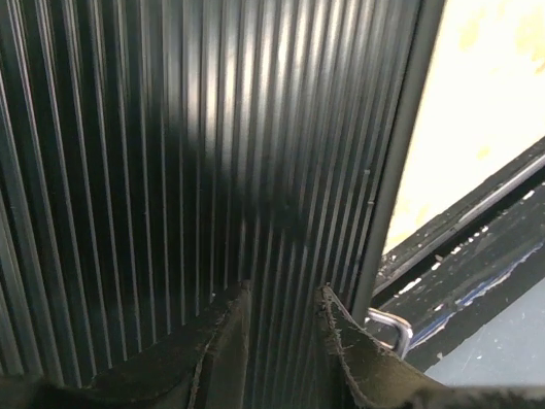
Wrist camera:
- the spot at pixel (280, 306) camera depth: 19.5 centimetres
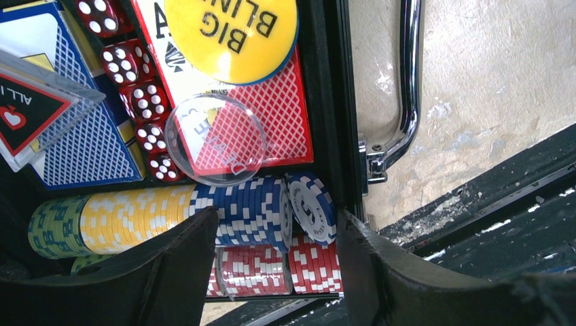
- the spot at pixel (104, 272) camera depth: 6.9 centimetres
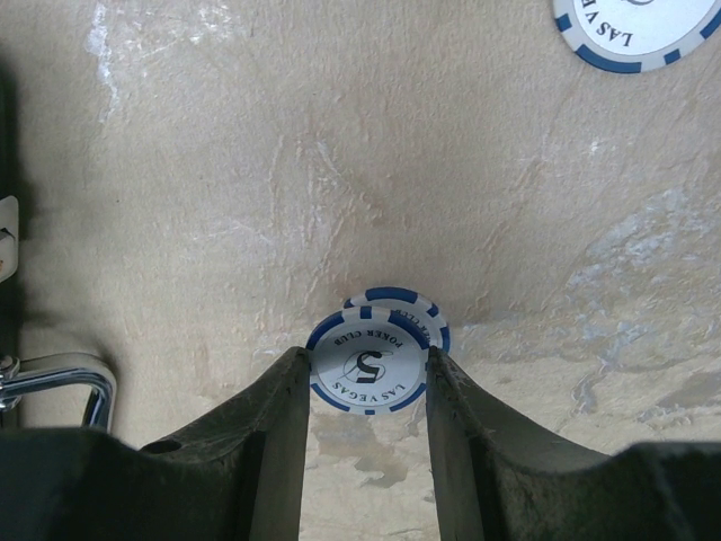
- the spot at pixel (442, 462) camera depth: 10.8 centimetres
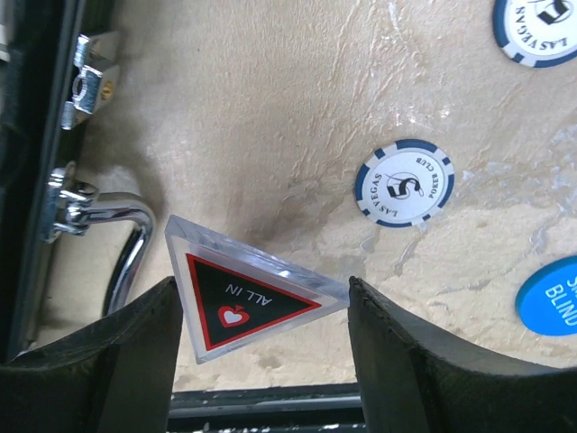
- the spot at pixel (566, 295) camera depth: 19.4 centimetres
